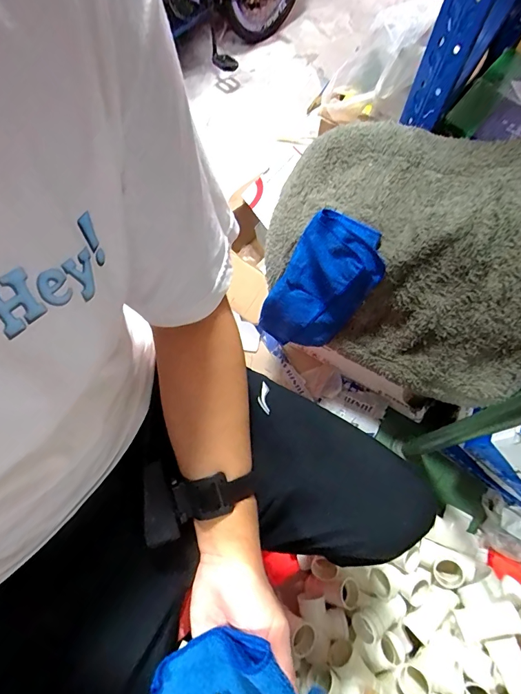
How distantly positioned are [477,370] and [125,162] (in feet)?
2.209

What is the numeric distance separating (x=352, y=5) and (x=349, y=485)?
1.650 meters

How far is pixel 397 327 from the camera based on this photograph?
28.51 inches

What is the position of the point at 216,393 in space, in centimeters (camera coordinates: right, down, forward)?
(-3.9, 4.1, 33.8)

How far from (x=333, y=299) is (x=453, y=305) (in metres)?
0.206

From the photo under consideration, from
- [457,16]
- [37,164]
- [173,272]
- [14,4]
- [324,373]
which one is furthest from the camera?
[324,373]

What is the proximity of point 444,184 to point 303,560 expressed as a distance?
787mm

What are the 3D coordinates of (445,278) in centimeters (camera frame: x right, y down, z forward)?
(31.2, -11.5, 64.6)

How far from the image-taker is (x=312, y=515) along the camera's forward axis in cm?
39.5

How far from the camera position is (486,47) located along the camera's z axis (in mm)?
738

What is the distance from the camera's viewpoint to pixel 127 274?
0.257m

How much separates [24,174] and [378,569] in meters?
0.880

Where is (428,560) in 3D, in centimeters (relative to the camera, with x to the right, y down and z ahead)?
(35.2, 44.6, 80.2)

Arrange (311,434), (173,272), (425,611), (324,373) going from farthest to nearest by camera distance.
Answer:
(324,373) > (425,611) > (311,434) > (173,272)

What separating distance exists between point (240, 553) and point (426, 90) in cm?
80.0

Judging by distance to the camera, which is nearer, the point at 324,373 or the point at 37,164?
the point at 37,164

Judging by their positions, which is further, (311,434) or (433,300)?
(433,300)

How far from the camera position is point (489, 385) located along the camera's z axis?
2.228ft

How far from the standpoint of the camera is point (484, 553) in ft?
2.700

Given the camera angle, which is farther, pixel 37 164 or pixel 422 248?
pixel 422 248

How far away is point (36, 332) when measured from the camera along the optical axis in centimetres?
21.9

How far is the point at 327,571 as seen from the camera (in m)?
0.801

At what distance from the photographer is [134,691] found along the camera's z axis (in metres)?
0.335
